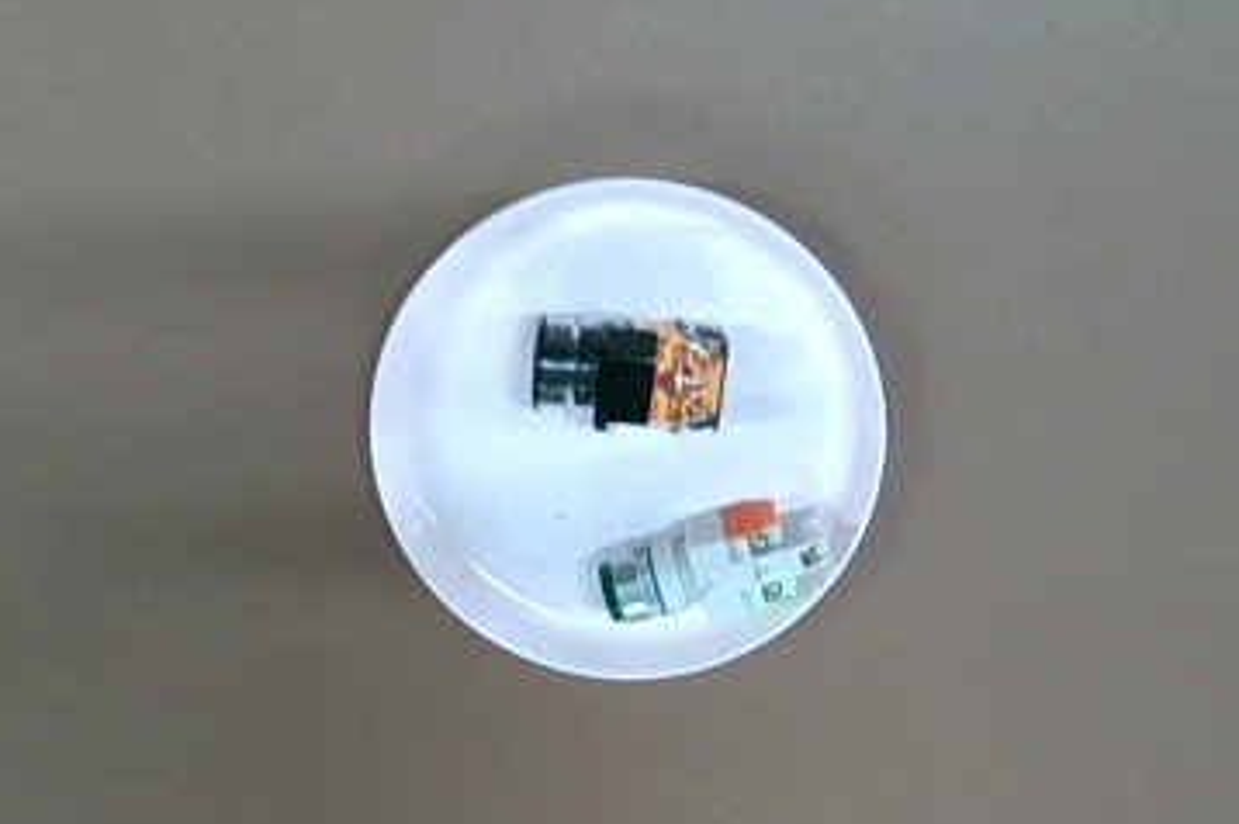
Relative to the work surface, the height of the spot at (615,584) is 26 millimetres.
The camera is 483 millimetres above the work surface.
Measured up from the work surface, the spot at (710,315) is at 0 millimetres.
